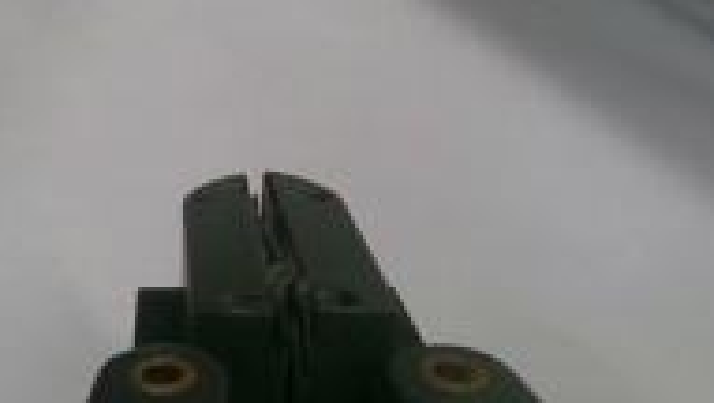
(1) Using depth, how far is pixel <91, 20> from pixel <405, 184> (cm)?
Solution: 8.8
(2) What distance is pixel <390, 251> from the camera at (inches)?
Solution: 7.1
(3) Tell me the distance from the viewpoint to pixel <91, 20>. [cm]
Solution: 19.8
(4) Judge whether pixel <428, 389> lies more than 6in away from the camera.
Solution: No
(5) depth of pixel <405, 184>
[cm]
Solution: 18.7
